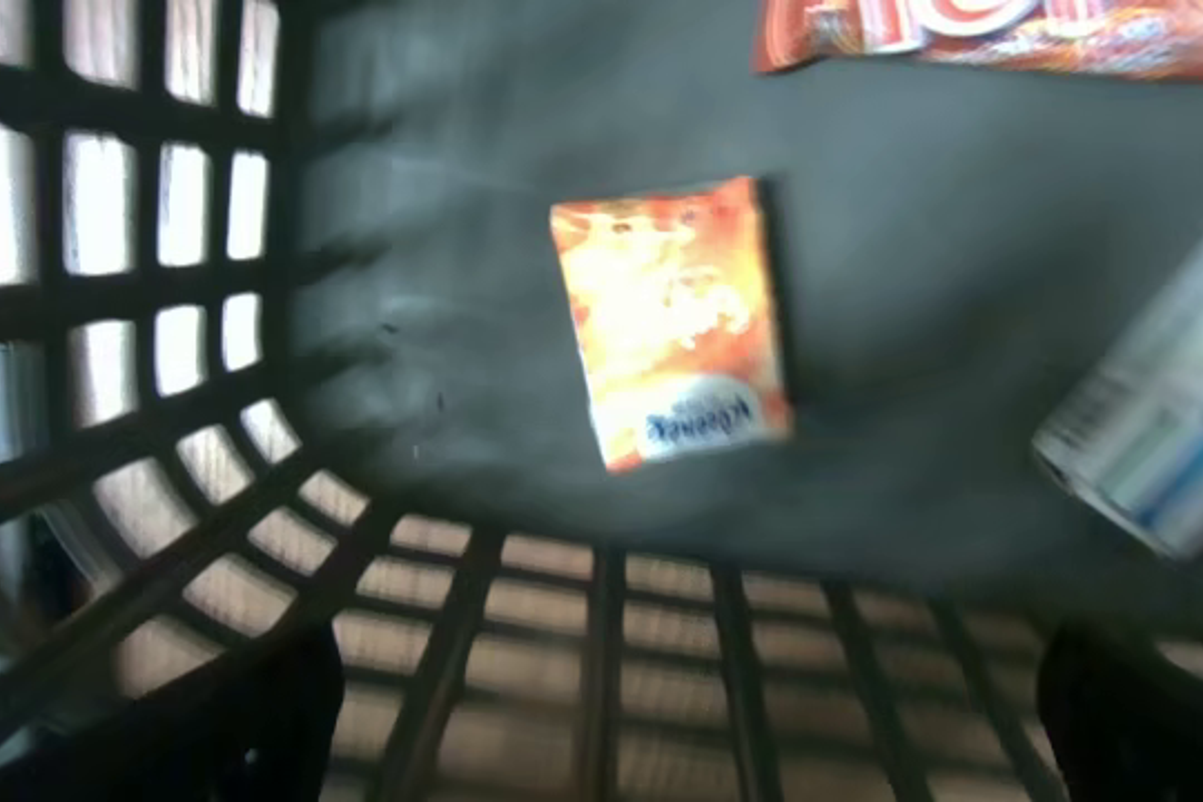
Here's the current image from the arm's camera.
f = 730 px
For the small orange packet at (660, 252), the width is 5.5 centimeters.
